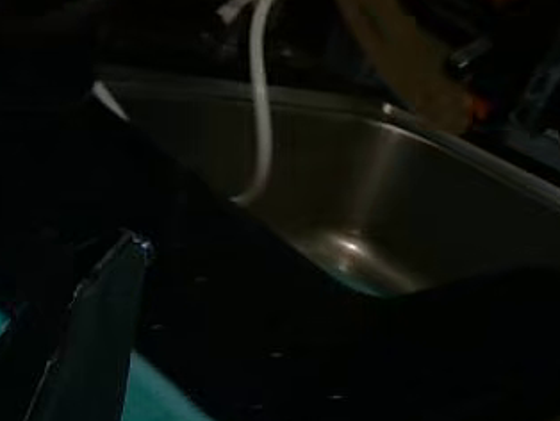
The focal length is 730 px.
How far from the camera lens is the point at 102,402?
8.9 centimetres

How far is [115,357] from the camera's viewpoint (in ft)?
0.311

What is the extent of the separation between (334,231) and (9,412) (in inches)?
32.44

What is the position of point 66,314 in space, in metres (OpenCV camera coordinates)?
(-0.023, 0.011, 0.082)

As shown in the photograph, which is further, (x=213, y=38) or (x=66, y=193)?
(x=213, y=38)

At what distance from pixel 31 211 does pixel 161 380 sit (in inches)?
4.99

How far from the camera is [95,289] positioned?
89mm

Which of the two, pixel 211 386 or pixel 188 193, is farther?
pixel 188 193

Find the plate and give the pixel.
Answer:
(377,16)

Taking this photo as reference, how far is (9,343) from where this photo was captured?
0.262 feet

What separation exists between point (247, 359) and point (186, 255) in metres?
0.074

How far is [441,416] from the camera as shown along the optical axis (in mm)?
269

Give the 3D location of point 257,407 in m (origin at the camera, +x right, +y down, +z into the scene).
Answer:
(-0.007, 0.064, 0.240)

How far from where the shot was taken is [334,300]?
320 mm

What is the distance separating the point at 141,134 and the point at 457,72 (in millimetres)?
210

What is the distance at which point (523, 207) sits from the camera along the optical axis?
79.7cm

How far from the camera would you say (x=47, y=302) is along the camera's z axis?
8.5cm

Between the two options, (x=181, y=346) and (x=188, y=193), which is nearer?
(x=181, y=346)
